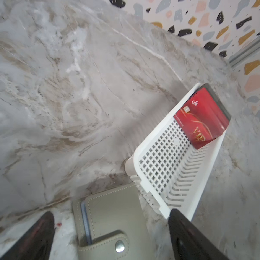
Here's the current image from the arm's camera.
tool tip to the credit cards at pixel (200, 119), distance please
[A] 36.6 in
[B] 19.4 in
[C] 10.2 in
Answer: [C]
